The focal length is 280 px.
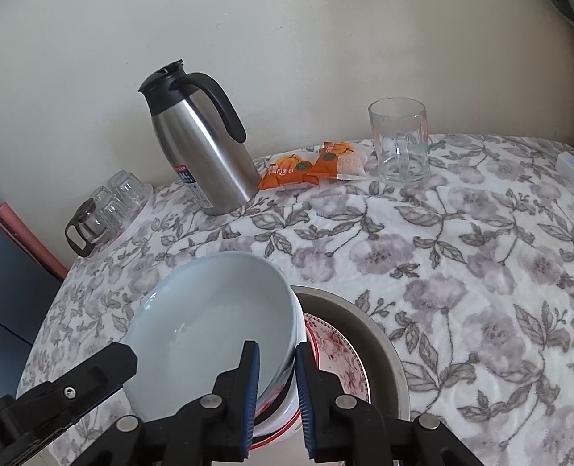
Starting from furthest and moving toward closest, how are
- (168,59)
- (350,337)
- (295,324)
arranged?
1. (168,59)
2. (350,337)
3. (295,324)

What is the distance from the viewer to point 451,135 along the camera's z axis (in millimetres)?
432

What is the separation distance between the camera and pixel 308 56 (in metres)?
0.44

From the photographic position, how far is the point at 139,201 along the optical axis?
0.63 metres

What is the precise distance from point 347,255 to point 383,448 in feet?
0.92

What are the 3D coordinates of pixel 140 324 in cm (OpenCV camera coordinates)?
(-9.8, 5.9, 15.7)

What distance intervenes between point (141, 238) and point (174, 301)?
441 millimetres

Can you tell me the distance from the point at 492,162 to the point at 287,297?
0.43 metres

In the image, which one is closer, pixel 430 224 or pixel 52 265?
pixel 430 224

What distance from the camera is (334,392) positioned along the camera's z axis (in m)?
0.08

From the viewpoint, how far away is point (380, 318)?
255 mm

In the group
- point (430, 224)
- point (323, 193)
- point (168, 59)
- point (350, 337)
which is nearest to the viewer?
point (350, 337)

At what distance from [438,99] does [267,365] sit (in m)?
0.55

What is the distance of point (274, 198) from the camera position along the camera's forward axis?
0.46 meters

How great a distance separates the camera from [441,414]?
0.17 m

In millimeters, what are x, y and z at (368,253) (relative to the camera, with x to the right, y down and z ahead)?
(97, 23, 316)

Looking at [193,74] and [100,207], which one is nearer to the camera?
[193,74]

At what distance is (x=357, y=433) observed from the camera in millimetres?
56

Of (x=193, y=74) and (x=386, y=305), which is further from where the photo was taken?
(x=193, y=74)

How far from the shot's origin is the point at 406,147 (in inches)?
12.60

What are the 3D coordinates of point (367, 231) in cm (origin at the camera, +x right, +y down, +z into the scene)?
(10.3, -0.4, 34.1)

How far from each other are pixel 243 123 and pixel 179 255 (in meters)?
0.32

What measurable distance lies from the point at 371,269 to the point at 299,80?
0.39 metres
